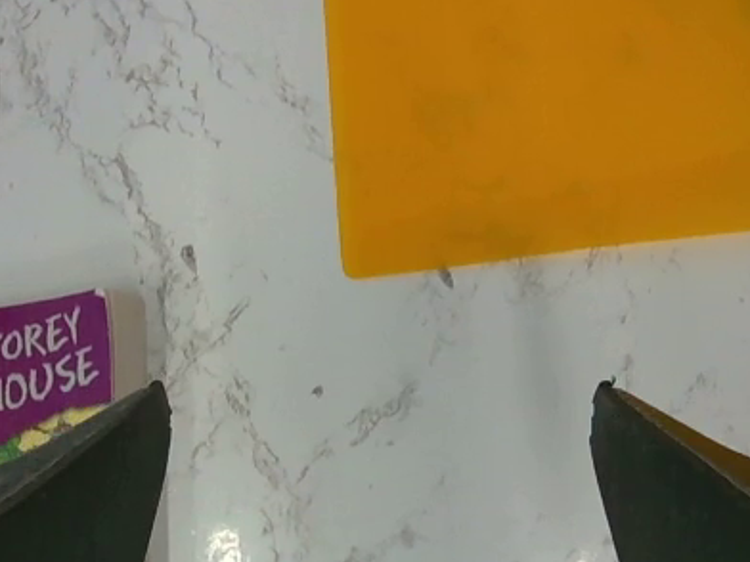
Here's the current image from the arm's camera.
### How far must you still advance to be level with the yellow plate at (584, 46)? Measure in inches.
9.8

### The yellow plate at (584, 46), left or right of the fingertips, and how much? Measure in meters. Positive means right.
+0.100

